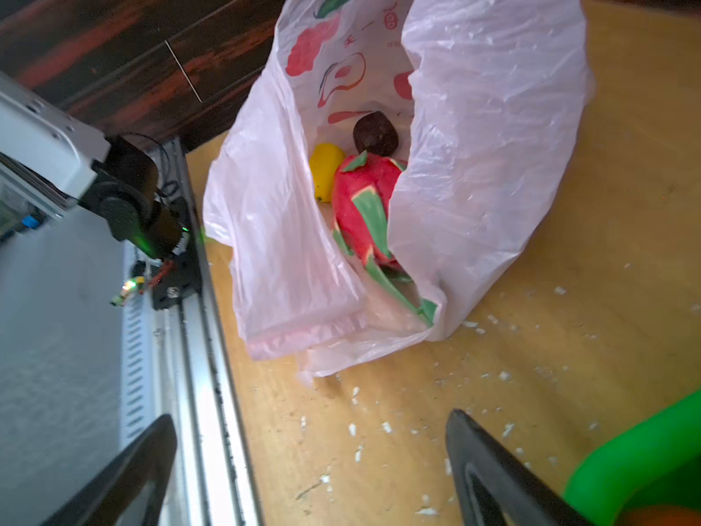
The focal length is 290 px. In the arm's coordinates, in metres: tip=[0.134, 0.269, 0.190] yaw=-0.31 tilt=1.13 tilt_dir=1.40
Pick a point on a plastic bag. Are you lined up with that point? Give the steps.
Plastic bag: at (475, 75)
Spot straight below the gripper: (372, 466)
Offset right in the image ≈ 0.099 m
Offset up in the image ≈ 0.153 m
Image right, in the arm's axes = (cos(yaw), sin(yaw)) = (cos(-0.31), sin(-0.31)) = (0.952, -0.305)
Image up, in the arm's axes = (-sin(yaw), cos(yaw)) = (0.305, 0.952)
Move = offset right × image right + offset up × image up = 0.099 × (0.952, -0.305) + 0.153 × (0.305, 0.952) = (0.141, 0.115) m
Goal = tip + move = (0.134, 0.269) + (0.141, 0.115) = (0.275, 0.384) m
Length of the move = √(0.141² + 0.115²) = 0.182 m
Lined up (within 0.02 m)? 0.182 ≥ 0.02, so no
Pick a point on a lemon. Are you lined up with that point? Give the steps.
Lemon: at (326, 159)
Spot straight below the gripper: (372, 466)
Offset right in the image ≈ -0.008 m
Offset up in the image ≈ 0.296 m
Image right, in the arm's axes = (cos(yaw), sin(yaw)) = (cos(-0.31), sin(-0.31)) = (0.952, -0.305)
Image up, in the arm's axes = (-sin(yaw), cos(yaw)) = (0.305, 0.952)
Move = offset right × image right + offset up × image up = -0.008 × (0.952, -0.305) + 0.296 × (0.305, 0.952) = (0.083, 0.284) m
Goal = tip + move = (0.134, 0.269) + (0.083, 0.284) = (0.217, 0.553) m
Length of the move = √(0.083² + 0.284²) = 0.296 m
Lined up (within 0.02 m)? 0.296 ≥ 0.02, so no
